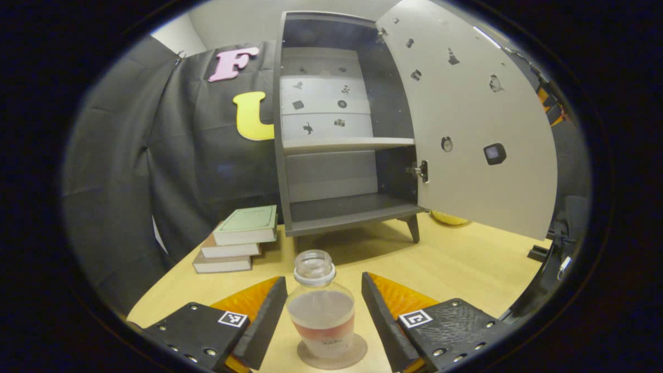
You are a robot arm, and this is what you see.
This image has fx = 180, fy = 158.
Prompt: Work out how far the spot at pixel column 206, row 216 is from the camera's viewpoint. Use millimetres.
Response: 720 millimetres

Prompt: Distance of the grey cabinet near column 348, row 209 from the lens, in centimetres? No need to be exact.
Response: 52 centimetres

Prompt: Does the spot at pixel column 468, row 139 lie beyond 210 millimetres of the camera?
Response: yes

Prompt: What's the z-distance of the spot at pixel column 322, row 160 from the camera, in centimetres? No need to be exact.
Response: 66 centimetres

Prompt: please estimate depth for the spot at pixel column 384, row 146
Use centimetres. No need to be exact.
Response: 49 centimetres

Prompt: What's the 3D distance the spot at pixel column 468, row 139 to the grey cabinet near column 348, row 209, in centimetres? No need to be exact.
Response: 39 centimetres

